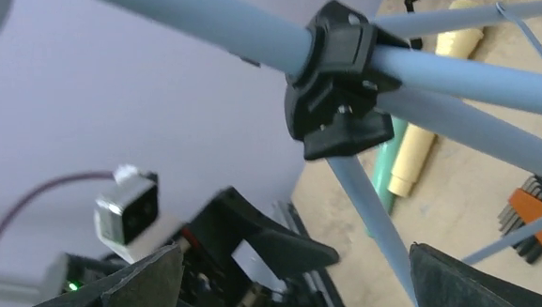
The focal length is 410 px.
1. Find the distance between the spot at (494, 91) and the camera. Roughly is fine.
I'd estimate 13 centimetres.
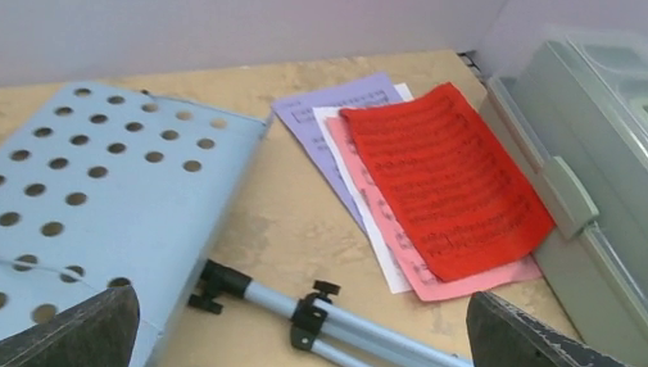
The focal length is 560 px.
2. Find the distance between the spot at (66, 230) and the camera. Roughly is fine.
I'd estimate 51 centimetres.
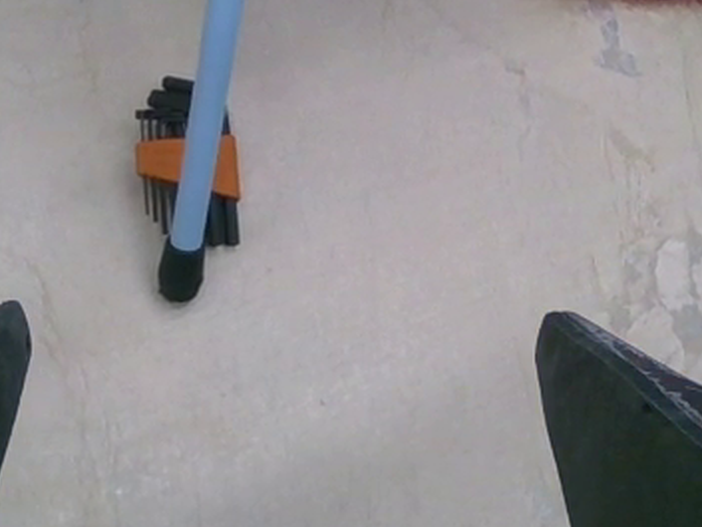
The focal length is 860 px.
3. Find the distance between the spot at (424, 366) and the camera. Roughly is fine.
I'd estimate 41 centimetres.
